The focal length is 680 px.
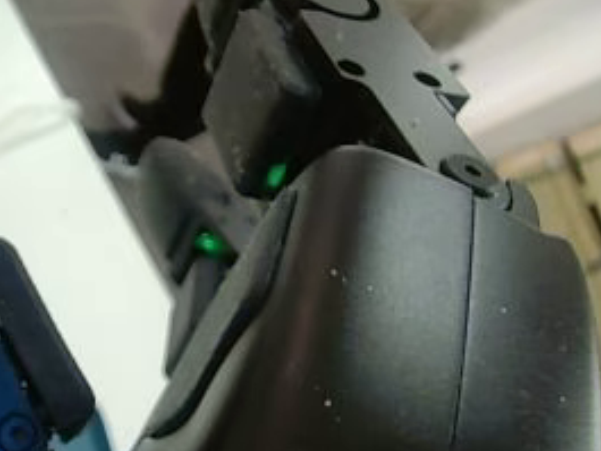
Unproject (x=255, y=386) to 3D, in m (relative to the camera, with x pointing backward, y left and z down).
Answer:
(-0.063, 0.004, 0.015)

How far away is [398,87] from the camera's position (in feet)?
0.345

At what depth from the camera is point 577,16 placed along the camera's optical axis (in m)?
3.226

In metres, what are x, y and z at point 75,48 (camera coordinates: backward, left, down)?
(-2.245, 0.735, -0.593)

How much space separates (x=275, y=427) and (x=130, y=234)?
539mm

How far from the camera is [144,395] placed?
502 millimetres

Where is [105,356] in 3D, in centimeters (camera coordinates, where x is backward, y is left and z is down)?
(-47.8, 13.9, 9.5)

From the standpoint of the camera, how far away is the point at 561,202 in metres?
2.846

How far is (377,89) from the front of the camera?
10.3 cm

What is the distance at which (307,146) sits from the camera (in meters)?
0.107

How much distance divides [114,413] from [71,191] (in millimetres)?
182

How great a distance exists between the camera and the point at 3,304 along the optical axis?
7.2 cm

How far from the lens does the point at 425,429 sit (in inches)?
2.53

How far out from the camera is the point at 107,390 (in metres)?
0.465
